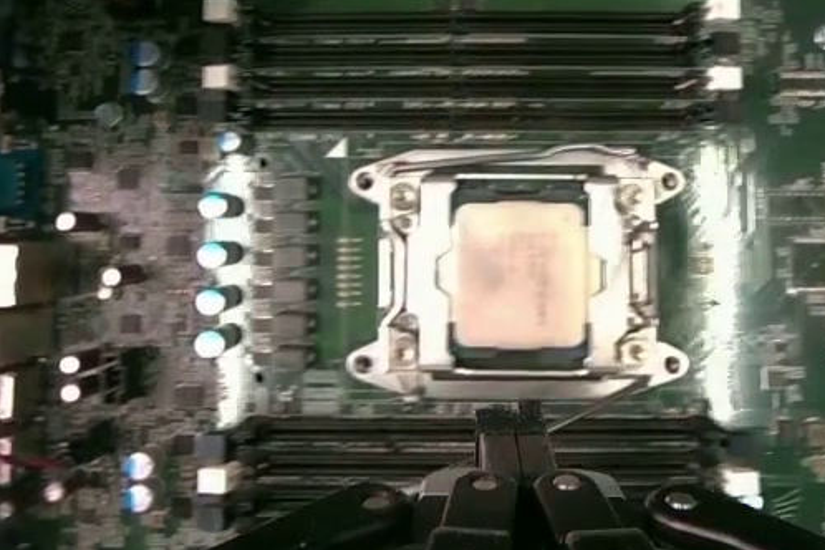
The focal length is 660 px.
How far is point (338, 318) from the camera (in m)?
0.20
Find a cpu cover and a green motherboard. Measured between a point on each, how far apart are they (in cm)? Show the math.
Cpu cover: pixel (411, 272), depth ≈ 19.7 cm
Green motherboard: pixel (807, 272), depth ≈ 20.3 cm
Gap across the image ≈ 12.2 cm
Depth gap = 20.3 − 19.7 = 0.6 cm
Distance = √(gap across the image² + depth gap²) = √(12.2² + 0.6²) = 12.2 cm
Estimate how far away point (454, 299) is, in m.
0.20
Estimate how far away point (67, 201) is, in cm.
20.4
